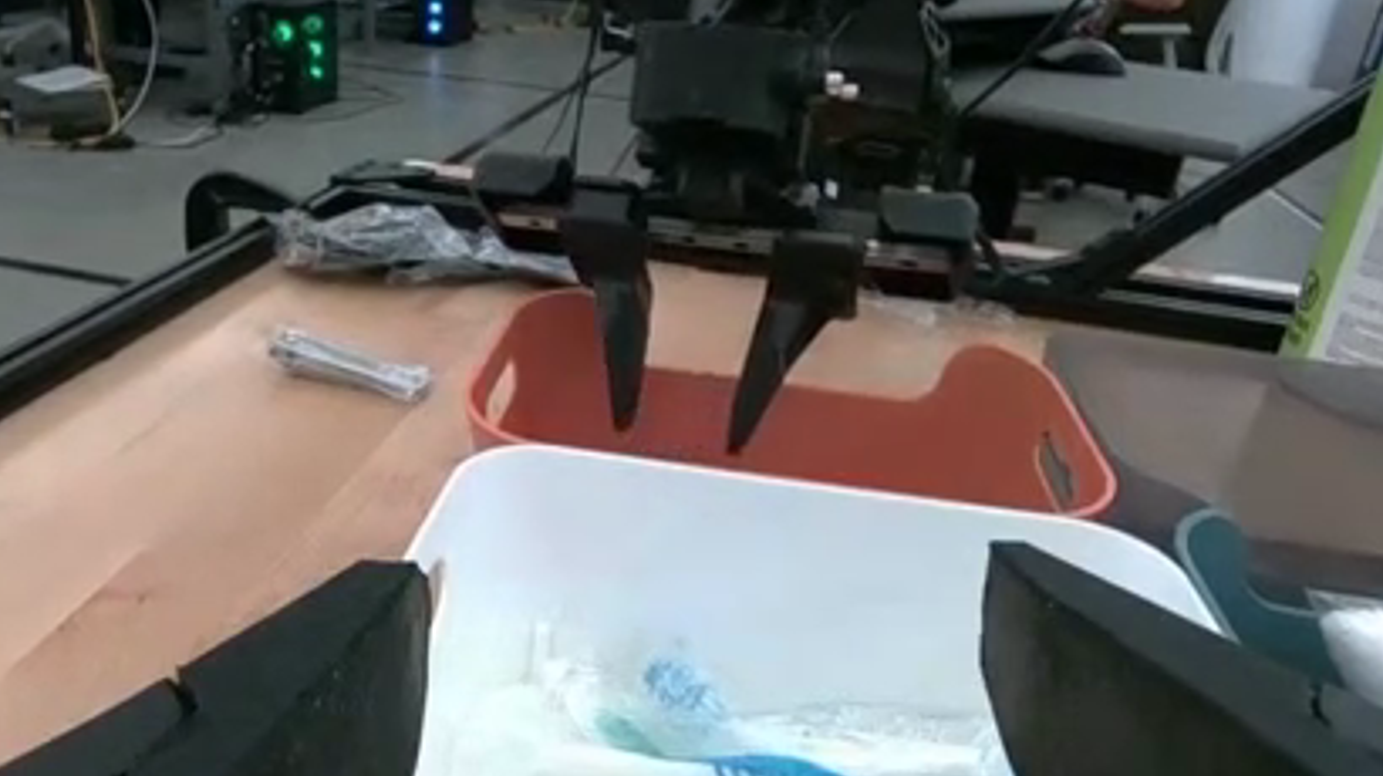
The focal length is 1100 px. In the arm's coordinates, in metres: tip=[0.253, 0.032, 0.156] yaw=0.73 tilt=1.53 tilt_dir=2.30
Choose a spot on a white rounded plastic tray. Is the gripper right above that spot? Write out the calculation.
White rounded plastic tray: pixel (865, 565)
Where the gripper would land: below the picture
Error right in the picture ≈ 0.070 m
Error up in the picture ≈ 0.170 m
Picture right, in the arm's axes = (cos(yaw), sin(yaw)) = (cos(0.73), sin(0.73)) = (0.745, 0.667)
Picture up, in the arm's axes = (-sin(yaw), cos(yaw)) = (-0.667, 0.745)
Move = error right × picture right + error up × picture up = 0.070 × (0.745, 0.667) + 0.170 × (-0.667, 0.745) = (-0.061, 0.173) m
New position = tip + move = (0.253, 0.032) + (-0.061, 0.173) = (0.192, 0.205) m
Length of the move = √((-0.061)² + 0.173²) = 0.183 m
Lined up (within 0.02 m)? 0.183 ≥ 0.02, so no
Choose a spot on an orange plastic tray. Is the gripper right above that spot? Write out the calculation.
Orange plastic tray: pixel (1000, 423)
Where the gripper would land: below the picture
Error right in the picture ≈ 0.150 m
Error up in the picture ≈ 0.290 m
Picture right, in the arm's axes = (cos(yaw), sin(yaw)) = (cos(0.73), sin(0.73)) = (0.745, 0.667)
Picture up, in the arm's axes = (-sin(yaw), cos(yaw)) = (-0.667, 0.745)
Move = error right × picture right + error up × picture up = 0.150 × (0.745, 0.667) + 0.290 × (-0.667, 0.745) = (-0.082, 0.316) m
New position = tip + move = (0.253, 0.032) + (-0.082, 0.316) = (0.171, 0.348) m
Length of the move = √((-0.082)² + 0.316²) = 0.326 m
Lined up (within 0.02 m)? 0.326 ≥ 0.02, so no
